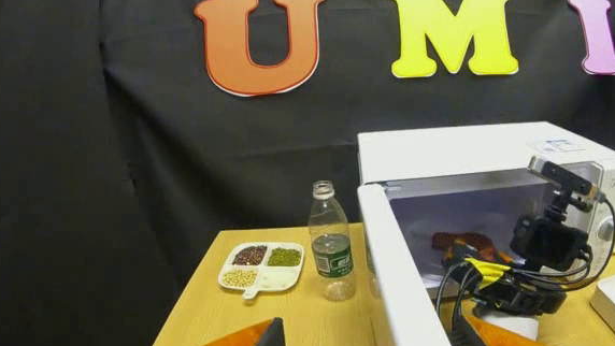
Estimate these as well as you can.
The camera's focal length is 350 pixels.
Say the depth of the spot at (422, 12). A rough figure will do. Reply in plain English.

The spot at (422, 12) lies at roughly 72 centimeters from the camera.

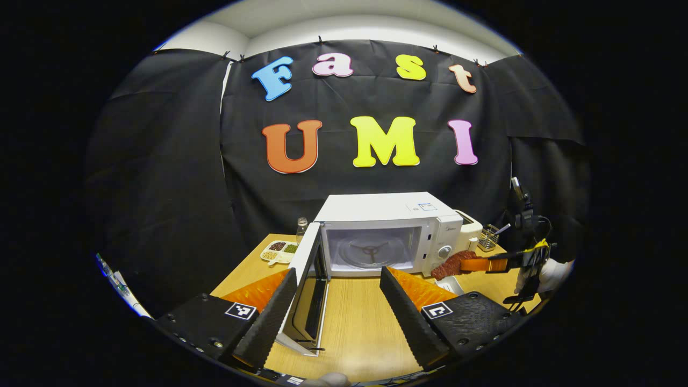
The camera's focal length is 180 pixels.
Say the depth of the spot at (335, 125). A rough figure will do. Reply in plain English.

The spot at (335, 125) lies at roughly 78 centimeters from the camera.

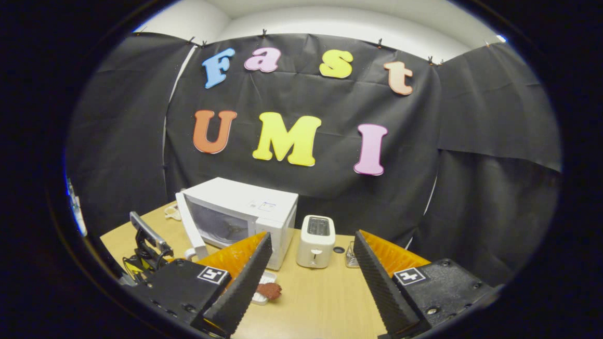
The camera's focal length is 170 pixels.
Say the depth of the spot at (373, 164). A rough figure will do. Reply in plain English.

The spot at (373, 164) lies at roughly 85 centimeters from the camera.

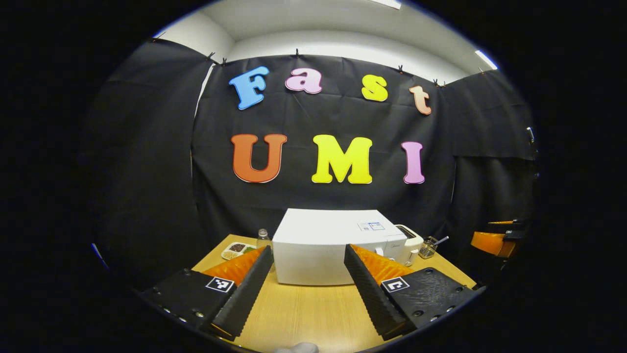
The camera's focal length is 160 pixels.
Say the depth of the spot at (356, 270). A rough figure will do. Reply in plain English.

The spot at (356, 270) lies at roughly 10 centimeters from the camera.

